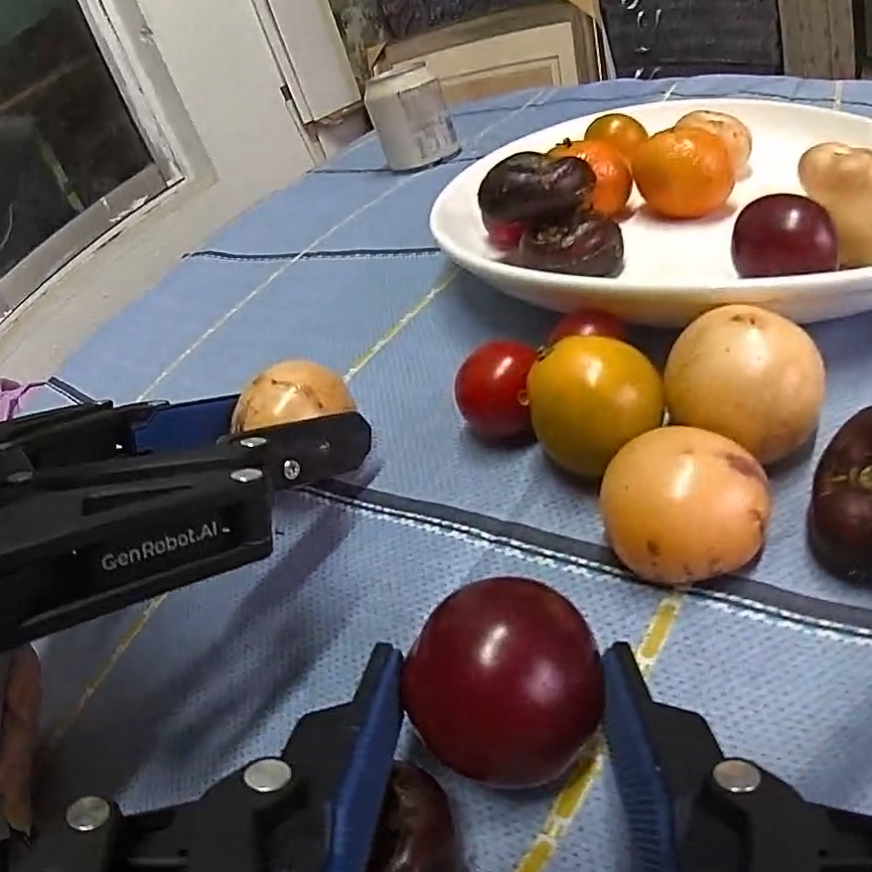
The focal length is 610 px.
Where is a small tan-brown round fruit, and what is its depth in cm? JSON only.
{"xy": [687, 504], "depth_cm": 12.7}
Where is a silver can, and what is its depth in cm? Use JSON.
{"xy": [406, 104], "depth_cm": 40.6}
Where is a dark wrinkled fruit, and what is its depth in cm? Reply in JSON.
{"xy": [527, 185], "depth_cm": 20.8}
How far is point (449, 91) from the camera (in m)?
1.24
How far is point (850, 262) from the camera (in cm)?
18.7
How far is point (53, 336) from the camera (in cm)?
100.9
